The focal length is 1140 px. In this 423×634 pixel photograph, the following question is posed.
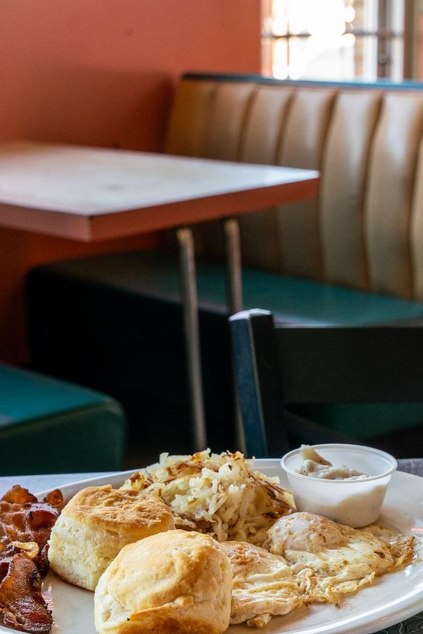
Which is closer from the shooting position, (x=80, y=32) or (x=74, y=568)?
(x=74, y=568)

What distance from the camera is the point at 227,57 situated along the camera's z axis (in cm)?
422

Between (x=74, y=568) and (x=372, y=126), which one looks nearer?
(x=74, y=568)

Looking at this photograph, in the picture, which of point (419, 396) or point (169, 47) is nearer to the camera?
point (419, 396)

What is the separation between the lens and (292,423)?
1.49 m

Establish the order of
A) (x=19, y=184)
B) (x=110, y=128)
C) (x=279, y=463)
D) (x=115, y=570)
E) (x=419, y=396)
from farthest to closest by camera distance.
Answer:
(x=110, y=128)
(x=19, y=184)
(x=419, y=396)
(x=279, y=463)
(x=115, y=570)

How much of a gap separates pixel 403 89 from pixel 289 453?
7.99ft

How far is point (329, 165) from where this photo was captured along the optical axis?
342cm

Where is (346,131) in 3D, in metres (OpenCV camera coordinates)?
(0.40, -0.55, 3.39)

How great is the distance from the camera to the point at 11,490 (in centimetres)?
101

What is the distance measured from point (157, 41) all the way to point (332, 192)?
3.13 ft

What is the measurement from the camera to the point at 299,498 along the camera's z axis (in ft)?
3.22

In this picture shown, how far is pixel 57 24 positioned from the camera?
364 cm

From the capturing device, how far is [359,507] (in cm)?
95

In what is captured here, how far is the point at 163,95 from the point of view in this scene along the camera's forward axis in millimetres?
4008

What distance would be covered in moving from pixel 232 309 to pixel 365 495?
187 centimetres

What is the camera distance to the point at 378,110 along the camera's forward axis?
3.32 metres

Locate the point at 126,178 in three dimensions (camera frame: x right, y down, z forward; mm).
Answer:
(-199, -323, 2655)

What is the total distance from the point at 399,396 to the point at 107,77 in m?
2.57

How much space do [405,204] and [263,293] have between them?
488 mm

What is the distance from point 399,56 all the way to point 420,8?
0.86ft

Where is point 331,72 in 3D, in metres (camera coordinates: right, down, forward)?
(0.59, -1.19, 5.54)

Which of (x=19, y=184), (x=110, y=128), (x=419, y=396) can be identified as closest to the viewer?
(x=419, y=396)
